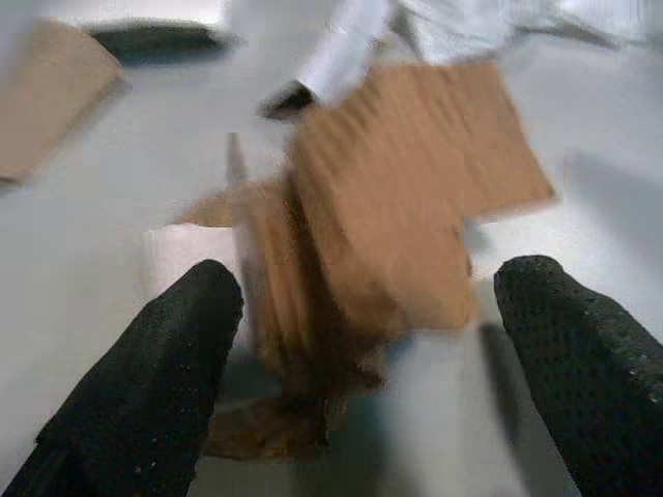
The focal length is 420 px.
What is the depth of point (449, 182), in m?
0.087
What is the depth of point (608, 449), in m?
0.064
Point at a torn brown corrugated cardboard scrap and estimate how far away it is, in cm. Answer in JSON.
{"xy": [357, 228], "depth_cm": 7.4}
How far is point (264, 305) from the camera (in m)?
0.095
